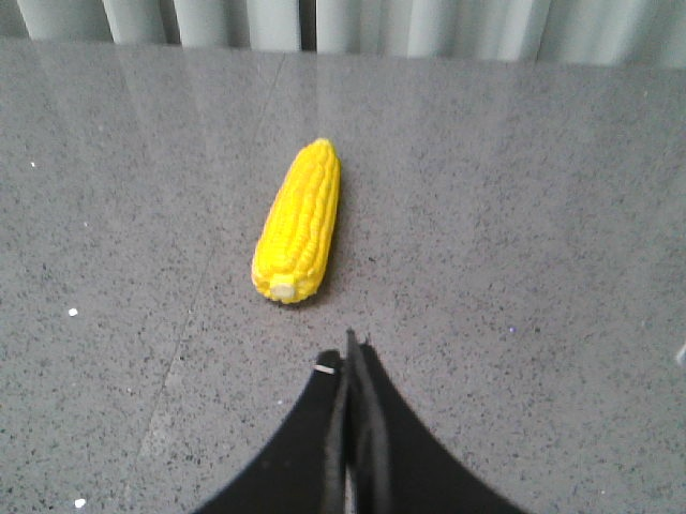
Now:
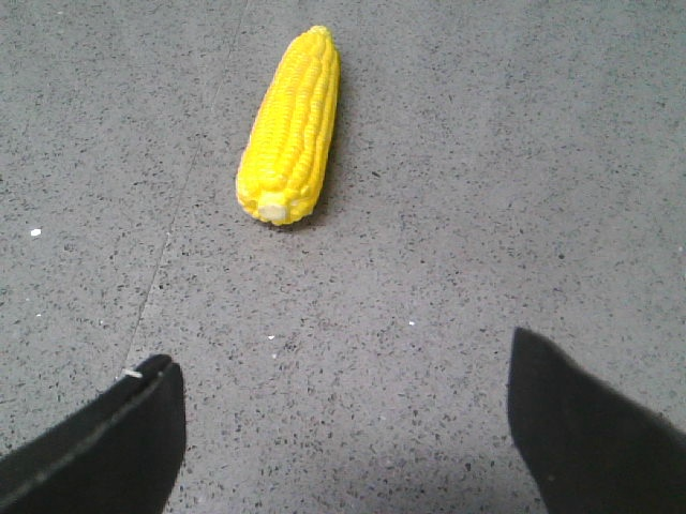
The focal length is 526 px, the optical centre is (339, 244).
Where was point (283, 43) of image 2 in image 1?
[292, 152]
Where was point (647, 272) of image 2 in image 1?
[615, 344]
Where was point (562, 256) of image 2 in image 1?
[538, 330]
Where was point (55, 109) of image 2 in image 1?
[94, 208]
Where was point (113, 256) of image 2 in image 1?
[140, 332]
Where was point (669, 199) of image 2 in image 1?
[630, 280]
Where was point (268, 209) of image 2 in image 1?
[279, 288]
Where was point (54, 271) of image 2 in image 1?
[88, 345]
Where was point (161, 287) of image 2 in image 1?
[182, 358]
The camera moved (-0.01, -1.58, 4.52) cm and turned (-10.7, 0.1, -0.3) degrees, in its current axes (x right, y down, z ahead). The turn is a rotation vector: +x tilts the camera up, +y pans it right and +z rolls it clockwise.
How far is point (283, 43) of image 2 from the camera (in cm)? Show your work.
Match in image 1: (292, 152)
Lens distortion: small
With the camera's turn undone = (292, 152) rotated by (10.7, -0.1, 0.3) degrees = (289, 46)
Disparity in x = 289 - 283 = 6 px, too small to triangulate
Depth ~ 43.2 cm
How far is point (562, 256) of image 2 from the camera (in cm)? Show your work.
Match in image 1: (538, 330)
Lens distortion: small
With the camera's turn undone = (538, 330) rotated by (10.7, -0.1, 0.3) degrees = (534, 232)
Disparity in x = 534 - 562 = -28 px
Pixels from centre = 534 - 339 = 195 px
Depth = (focal length * move right - pixels from centre * move ahead) / disparity = (526 * (-0.01) - 195 * 4.52) / (-28) = (-5.26 - 881.4) / (-28) = -886.66 / (-28) = 31.7 cm
